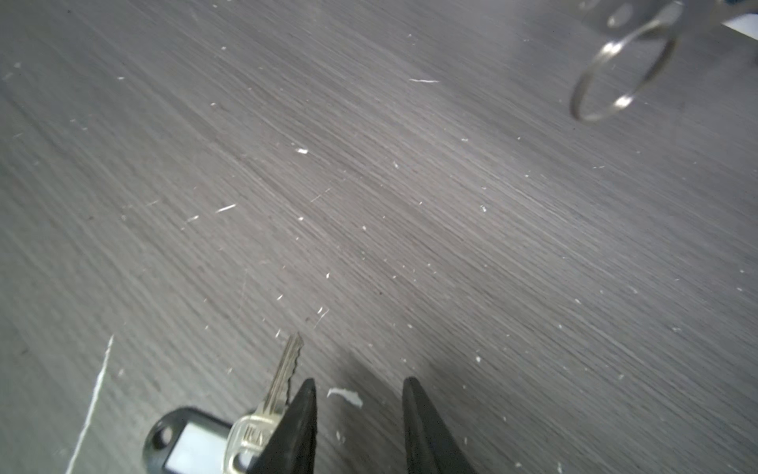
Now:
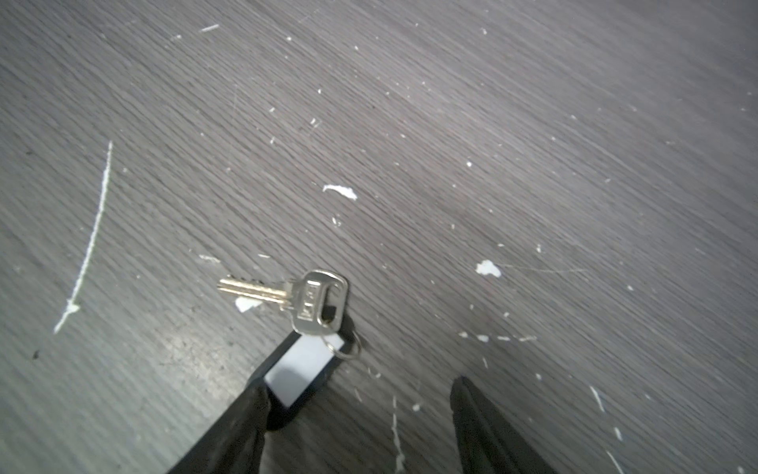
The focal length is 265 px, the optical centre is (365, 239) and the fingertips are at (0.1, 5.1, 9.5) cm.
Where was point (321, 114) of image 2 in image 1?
[328, 302]
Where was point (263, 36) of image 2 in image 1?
[276, 216]
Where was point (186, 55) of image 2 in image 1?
[201, 237]
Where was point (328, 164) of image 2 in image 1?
[334, 362]
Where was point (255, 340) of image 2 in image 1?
out of view
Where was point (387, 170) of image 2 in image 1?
[394, 369]
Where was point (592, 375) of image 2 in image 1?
out of view
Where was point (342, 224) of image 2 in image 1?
[347, 440]
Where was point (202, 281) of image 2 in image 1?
out of view
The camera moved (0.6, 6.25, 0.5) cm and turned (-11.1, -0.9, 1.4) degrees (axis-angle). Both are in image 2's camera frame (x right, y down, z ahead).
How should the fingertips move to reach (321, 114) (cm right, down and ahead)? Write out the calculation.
In image 1: (328, 302)
Lens distortion: small, but non-square pixels can throw off triangulation
Estimated depth ≈ 13.5 cm
Right of the camera ≈ -2.3 cm
Down from the camera ≈ -5.9 cm
Offset = (right, down, depth) - fingertips = (-2.3, -5.9, 13.5) - (0.1, 5.1, 9.5) = (-2.4, -11.0, 4.0) cm
Between the fingers? no
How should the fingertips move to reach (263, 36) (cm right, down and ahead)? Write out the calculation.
In image 1: (276, 216)
Lens distortion: small, but non-square pixels can throw off triangulation
Estimated depth ≈ 14.5 cm
Right of the camera ≈ -5.6 cm
Down from the camera ≈ -10.4 cm
Offset = (right, down, depth) - fingertips = (-5.6, -10.4, 14.5) - (0.1, 5.1, 9.5) = (-5.7, -15.5, 5.0) cm
Between the fingers? no
